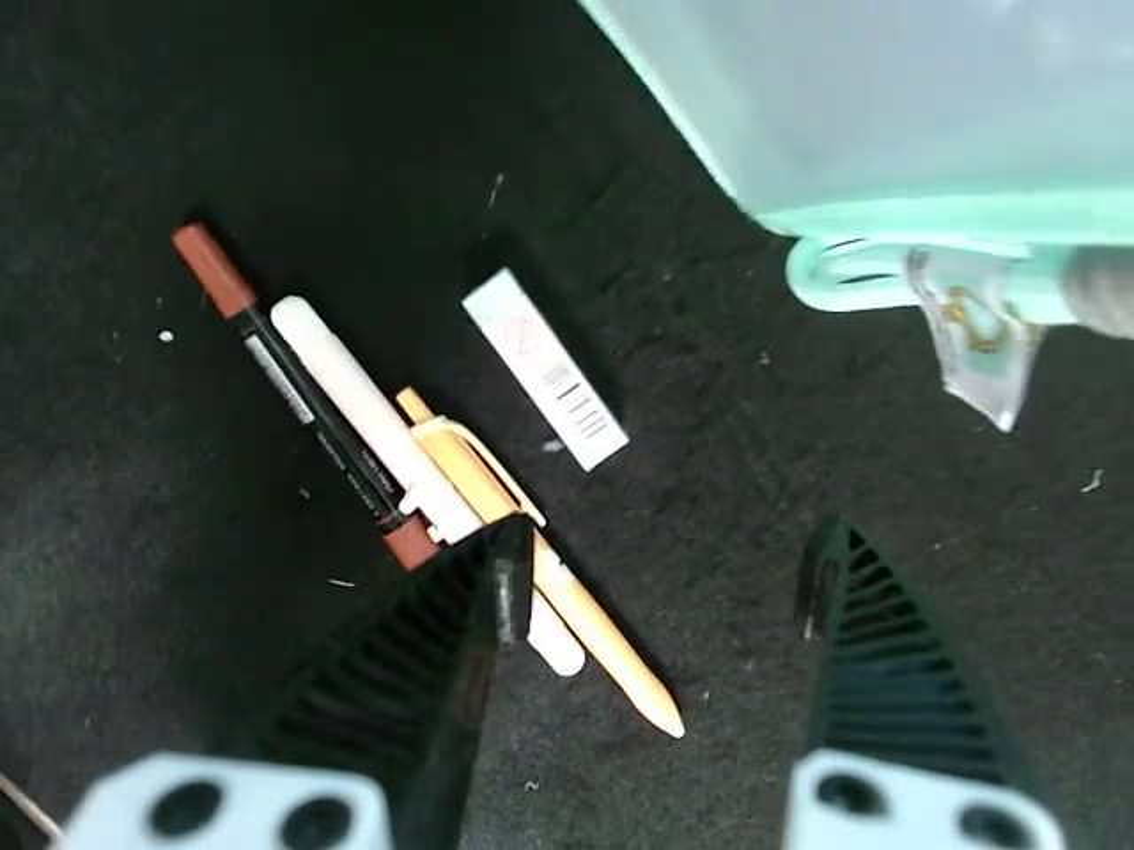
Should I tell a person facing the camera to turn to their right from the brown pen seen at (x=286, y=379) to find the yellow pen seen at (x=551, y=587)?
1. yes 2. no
2
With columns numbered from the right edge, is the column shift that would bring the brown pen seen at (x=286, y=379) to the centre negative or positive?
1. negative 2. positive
1
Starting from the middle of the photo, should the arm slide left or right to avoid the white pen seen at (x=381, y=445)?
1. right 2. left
1
